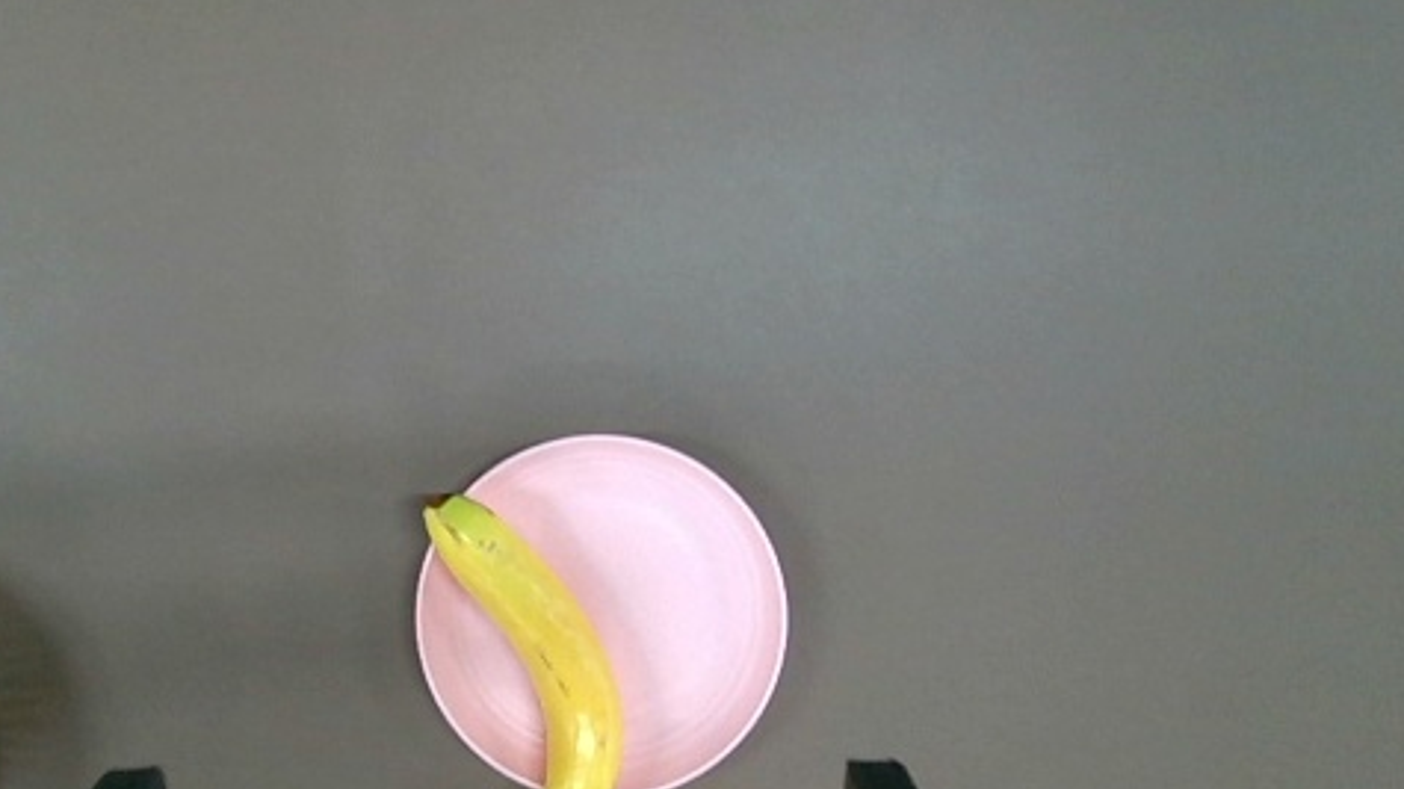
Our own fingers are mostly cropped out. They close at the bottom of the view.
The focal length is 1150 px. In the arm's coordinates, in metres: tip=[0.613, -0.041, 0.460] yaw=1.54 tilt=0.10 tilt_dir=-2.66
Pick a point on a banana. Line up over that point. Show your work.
Banana: pixel (489, 557)
Where the gripper would land: (599, 459)
Gap right in the image ≈ -0.055 m
Gap up in the image ≈ -0.045 m
Image right, in the arm's axes = (cos(yaw), sin(yaw)) = (cos(1.54), sin(1.54)) = (0.031, 1.000)
Image up, in the arm's axes = (-sin(yaw), cos(yaw)) = (-1.000, 0.031)
Move = gap right × image right + gap up × image up = -0.055 × (0.031, 1.000) + (-0.045) × (-1.000, 0.031) = (0.043, -0.056) m
Goal = tip + move = (0.613, -0.041) + (0.043, -0.056) = (0.656, -0.097) m
Length of the move = √(0.043² + (-0.056)²) = 0.071 m
Lined up before the move (within 0.02 m)? 0.071 ≥ 0.02, so no
